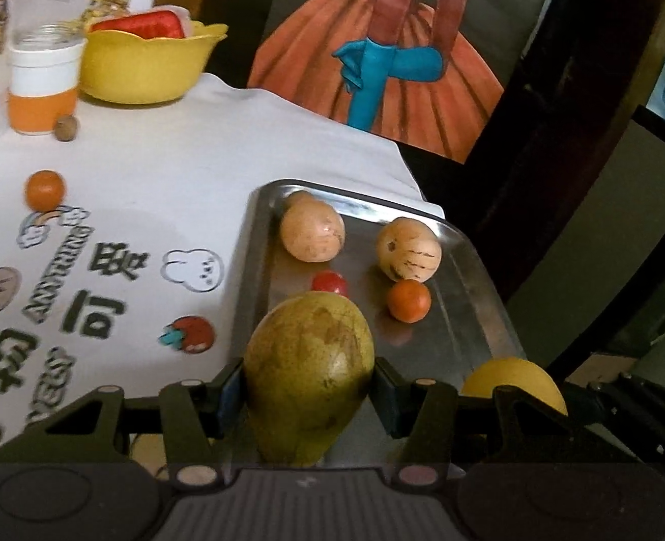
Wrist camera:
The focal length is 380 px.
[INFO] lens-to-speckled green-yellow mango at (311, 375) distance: 118 mm
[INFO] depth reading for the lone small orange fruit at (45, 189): 202 mm
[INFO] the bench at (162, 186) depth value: 285 mm
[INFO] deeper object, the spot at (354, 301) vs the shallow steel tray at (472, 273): the shallow steel tray at (472, 273)
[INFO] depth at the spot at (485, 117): 867 mm
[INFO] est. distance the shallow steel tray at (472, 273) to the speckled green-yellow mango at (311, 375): 248 mm
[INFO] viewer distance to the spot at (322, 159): 429 mm
